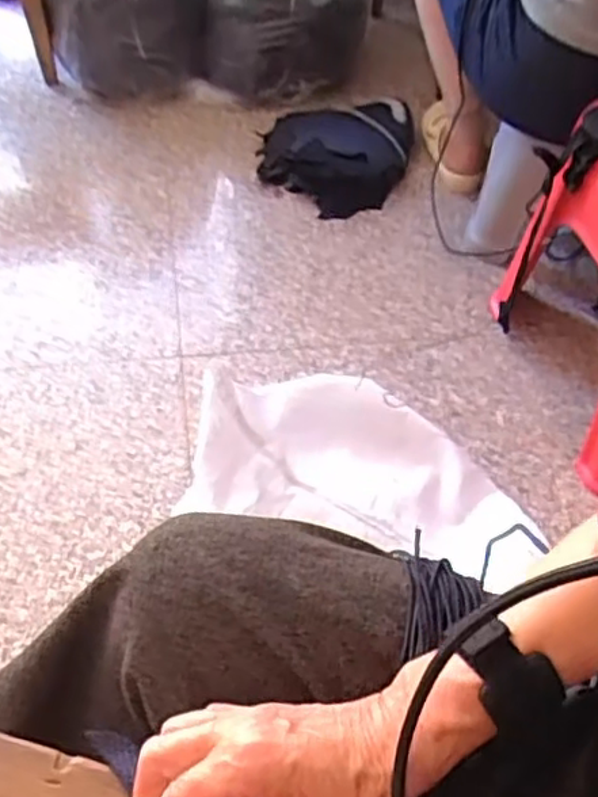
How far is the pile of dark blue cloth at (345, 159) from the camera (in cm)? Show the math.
Edges: (257, 152), (412, 152)
True size ≈ 27.3 cm
Size in pixels = 412 − 257 = 155 px
Focal length ≈ 800 px
Depth = focal length × true size / size in pixels = 800 × 27.3 / 155 = 140.9 cm
